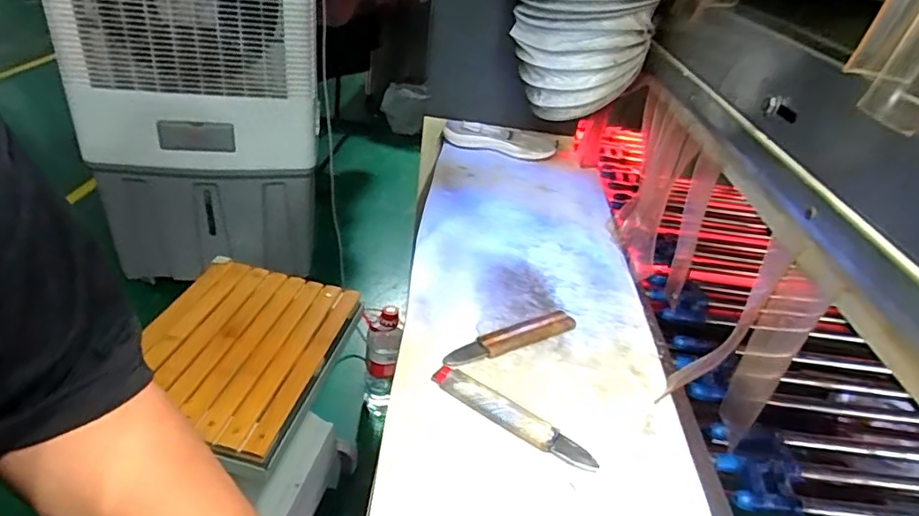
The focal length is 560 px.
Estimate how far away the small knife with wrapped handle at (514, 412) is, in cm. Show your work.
Edge pixels: (436, 372), (597, 469)
Actual span ≈ 17.0 cm
Apparent span = √((597 − 436)² + (469 − 372)²) = 188 px
Depth = focal length × actual span ÷ apparent span = 560 × 17.0 ÷ 188 = 50.6 cm
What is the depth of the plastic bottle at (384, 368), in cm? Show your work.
Edge pixels: (382, 307), (382, 417)
Actual span ≈ 27.1 cm
Apparent span = 417 − 307 = 110 px
Depth = focal length × actual span ÷ apparent span = 560 × 27.1 ÷ 110 = 138.0 cm
